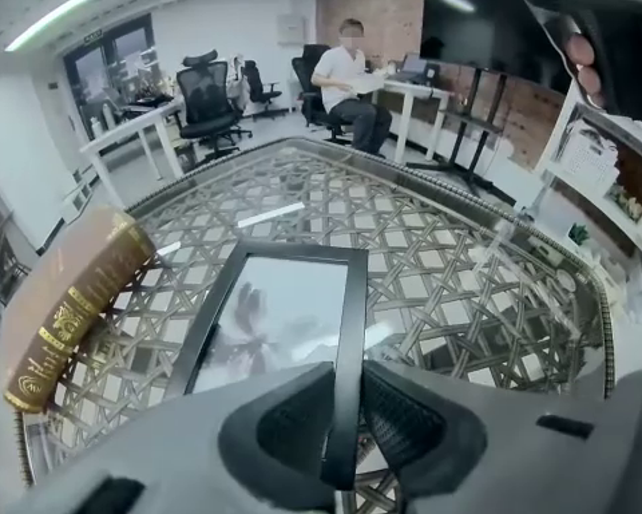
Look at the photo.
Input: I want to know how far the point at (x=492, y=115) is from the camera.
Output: Approximately 113.9 cm
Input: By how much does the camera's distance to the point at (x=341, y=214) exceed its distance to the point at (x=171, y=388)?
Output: Approximately 13.8 cm
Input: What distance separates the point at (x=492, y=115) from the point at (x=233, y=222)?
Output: Approximately 209.9 cm
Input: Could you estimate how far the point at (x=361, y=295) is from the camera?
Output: Approximately 13.1 cm
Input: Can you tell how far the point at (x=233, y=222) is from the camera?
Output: Approximately 23.8 cm
